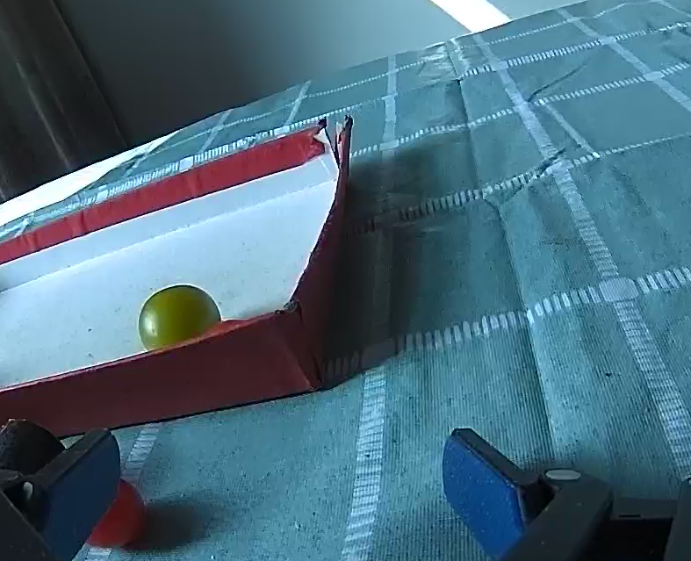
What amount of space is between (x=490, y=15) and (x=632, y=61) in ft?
2.295

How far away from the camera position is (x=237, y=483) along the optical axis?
20.2 centimetres

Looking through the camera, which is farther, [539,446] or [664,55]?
[664,55]

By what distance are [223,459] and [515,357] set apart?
0.336ft

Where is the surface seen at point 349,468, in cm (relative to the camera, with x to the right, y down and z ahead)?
(0.2, 5.6, 19.0)

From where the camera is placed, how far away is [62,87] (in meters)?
1.317

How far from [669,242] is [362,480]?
5.66 inches

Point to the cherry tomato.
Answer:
(118, 515)

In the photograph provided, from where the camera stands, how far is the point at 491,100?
42.4 cm

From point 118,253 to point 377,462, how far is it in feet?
0.906

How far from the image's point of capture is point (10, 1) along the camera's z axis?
1196 mm

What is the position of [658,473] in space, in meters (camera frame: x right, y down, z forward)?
(0.080, 0.048, 0.147)

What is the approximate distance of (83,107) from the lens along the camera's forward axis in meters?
1.350

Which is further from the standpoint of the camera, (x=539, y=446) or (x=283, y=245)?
(x=283, y=245)

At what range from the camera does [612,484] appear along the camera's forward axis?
15.0 centimetres

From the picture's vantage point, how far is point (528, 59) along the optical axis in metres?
0.474

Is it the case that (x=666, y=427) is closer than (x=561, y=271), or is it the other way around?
(x=666, y=427)

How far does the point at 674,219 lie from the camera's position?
237mm
